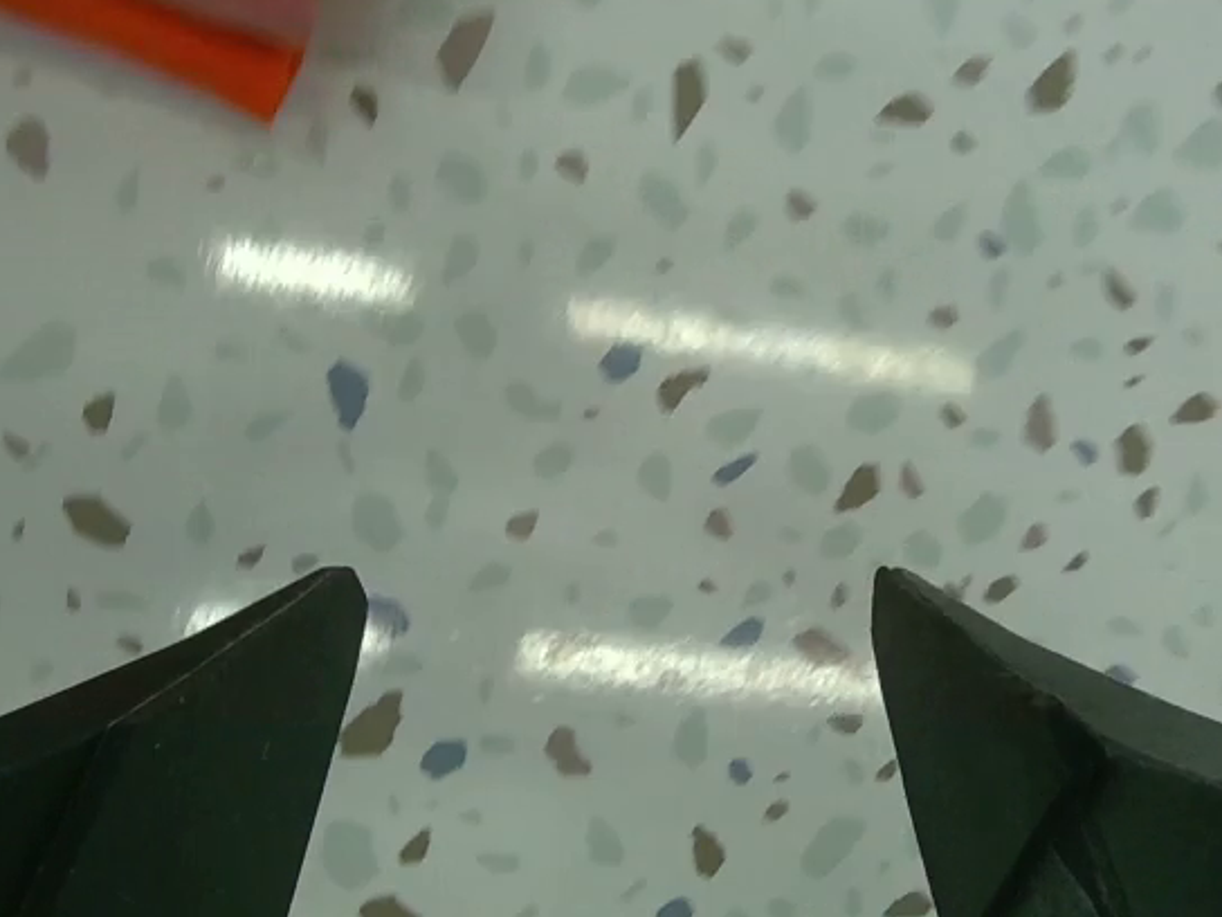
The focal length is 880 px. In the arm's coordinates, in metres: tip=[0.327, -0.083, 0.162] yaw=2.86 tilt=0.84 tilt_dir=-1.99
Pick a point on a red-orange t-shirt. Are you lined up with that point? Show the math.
Red-orange t-shirt: pixel (142, 12)
Where the gripper would land if lowered vertically: (562, 511)
Offset right in the image ≈ -0.114 m
Offset up in the image ≈ 0.135 m
Image right, in the arm's axes = (cos(yaw), sin(yaw)) = (cos(2.86), sin(2.86)) = (-0.961, 0.278)
Image up, in the arm's axes = (-sin(yaw), cos(yaw)) = (-0.278, -0.961)
Move = offset right × image right + offset up × image up = -0.114 × (-0.961, 0.278) + 0.135 × (-0.278, -0.961) = (0.072, -0.161) m
Goal = tip + move = (0.327, -0.083) + (0.072, -0.161) = (0.399, -0.244) m
Distance to move = √(0.072² + (-0.161)²) = 0.176 m
Lined up (within 0.02 m)? 0.176 ≥ 0.02, so no
